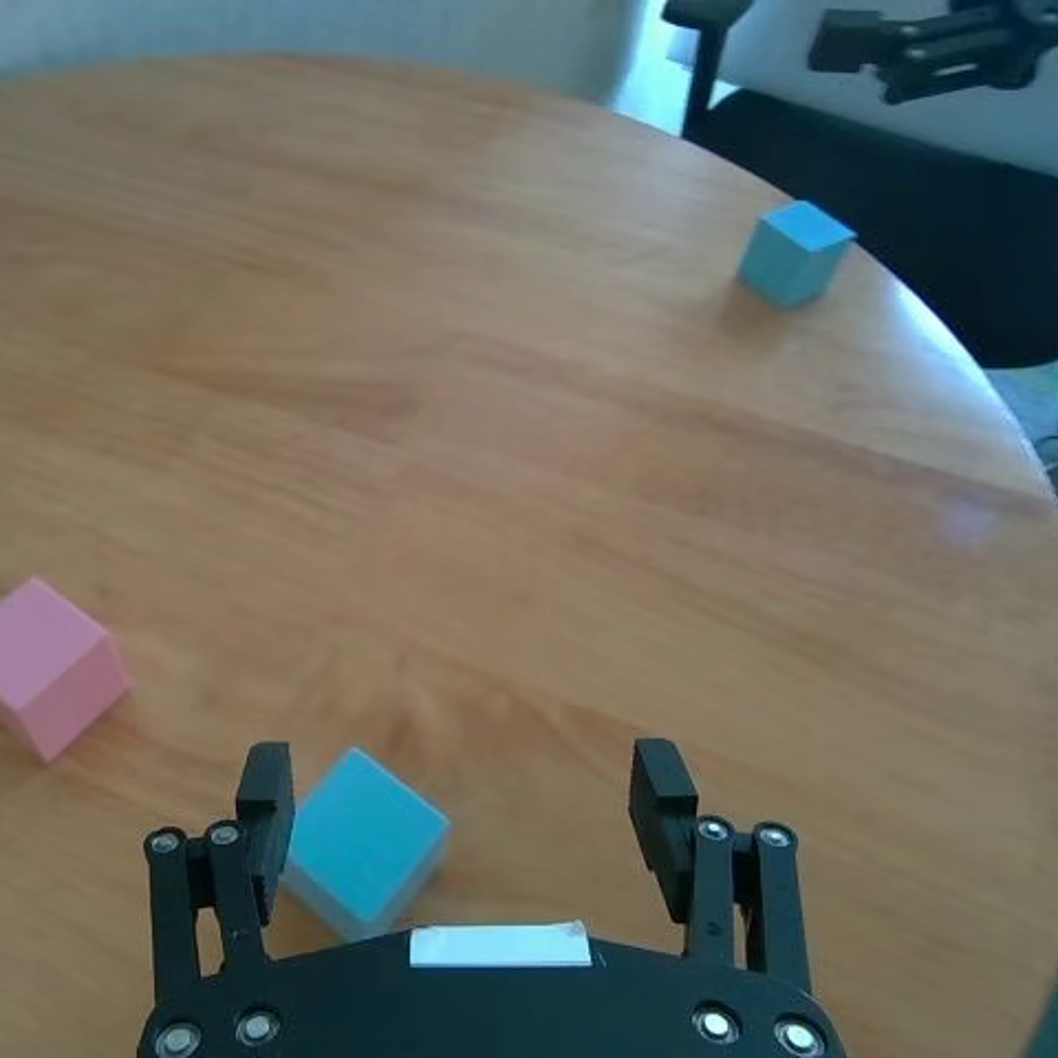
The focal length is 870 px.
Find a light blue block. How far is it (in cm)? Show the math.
Pixel: (362, 838)
Opposite edges: (311, 911), (407, 785)
Span in the image = √((407 − 311)² + (911 − 785)²) = 158 px
Real span ≈ 3.8 cm
Distance from the camera = focal length × real span ÷ span in the image = 870 × 3.8 ÷ 158 = 20.9 cm
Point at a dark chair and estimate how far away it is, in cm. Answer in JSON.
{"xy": [951, 219], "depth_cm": 107.9}
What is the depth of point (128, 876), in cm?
21.9
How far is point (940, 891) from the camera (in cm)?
22.9
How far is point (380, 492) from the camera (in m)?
0.30
